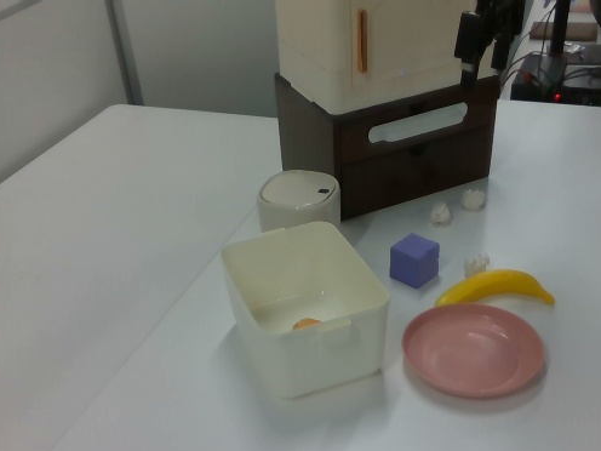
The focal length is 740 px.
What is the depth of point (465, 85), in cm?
103.2
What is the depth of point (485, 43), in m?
0.992
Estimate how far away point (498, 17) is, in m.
0.989
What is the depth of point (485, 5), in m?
0.972
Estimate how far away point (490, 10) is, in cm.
97.4
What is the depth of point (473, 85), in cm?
102.4
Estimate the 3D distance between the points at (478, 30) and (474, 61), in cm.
4.4
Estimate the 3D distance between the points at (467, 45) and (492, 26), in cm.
4.0
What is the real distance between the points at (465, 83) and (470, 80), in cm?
0.7
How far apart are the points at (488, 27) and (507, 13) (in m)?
0.040
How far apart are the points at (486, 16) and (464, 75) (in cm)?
8.1
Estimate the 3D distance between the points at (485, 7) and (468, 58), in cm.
6.8
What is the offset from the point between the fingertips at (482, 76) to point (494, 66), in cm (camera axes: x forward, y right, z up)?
2.8, 2.5, 2.4
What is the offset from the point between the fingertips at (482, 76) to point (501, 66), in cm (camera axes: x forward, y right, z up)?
2.1, 3.2, 2.2
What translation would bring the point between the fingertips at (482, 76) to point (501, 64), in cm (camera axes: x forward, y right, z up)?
2.1, 3.2, 2.4
